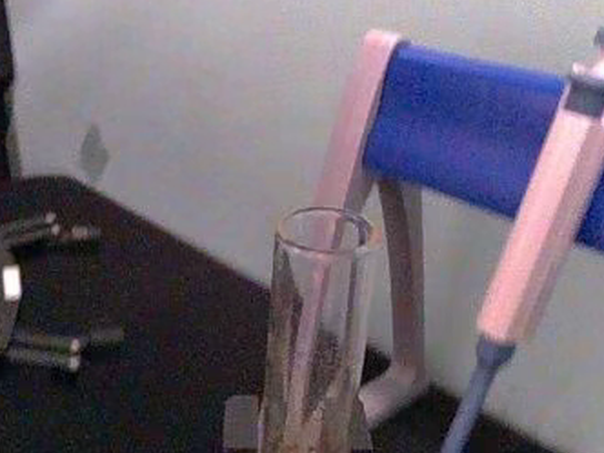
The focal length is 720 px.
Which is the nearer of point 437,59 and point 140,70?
point 437,59

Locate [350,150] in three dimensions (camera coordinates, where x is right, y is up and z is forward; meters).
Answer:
(0.026, 0.042, 0.394)

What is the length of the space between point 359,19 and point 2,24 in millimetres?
593

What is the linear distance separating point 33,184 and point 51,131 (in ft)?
0.283

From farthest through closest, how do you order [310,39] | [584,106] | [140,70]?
[140,70]
[310,39]
[584,106]

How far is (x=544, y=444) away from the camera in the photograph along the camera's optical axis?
20.00 inches

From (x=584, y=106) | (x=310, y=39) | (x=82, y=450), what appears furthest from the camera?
(x=310, y=39)

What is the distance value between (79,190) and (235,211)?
264 mm

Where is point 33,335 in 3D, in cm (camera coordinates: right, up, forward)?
(-14.0, -5.7, 36.8)

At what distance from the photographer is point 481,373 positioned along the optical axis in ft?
1.083

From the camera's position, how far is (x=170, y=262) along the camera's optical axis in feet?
2.315

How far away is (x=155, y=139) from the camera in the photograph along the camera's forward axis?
2.472 feet

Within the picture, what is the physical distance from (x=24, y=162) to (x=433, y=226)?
0.674 metres

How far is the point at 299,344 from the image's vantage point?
118mm

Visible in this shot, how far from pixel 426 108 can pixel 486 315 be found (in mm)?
113

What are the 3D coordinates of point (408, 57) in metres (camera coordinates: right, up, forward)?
(0.056, 0.089, 0.377)

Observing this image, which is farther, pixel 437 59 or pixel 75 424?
pixel 75 424

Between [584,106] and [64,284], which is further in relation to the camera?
[64,284]

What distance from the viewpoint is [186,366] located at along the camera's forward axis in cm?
55.5

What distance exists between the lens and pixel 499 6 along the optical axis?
17.67 inches

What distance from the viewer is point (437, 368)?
1.833 ft

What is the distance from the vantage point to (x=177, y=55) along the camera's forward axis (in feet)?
2.258

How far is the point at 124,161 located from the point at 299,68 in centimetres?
30.3
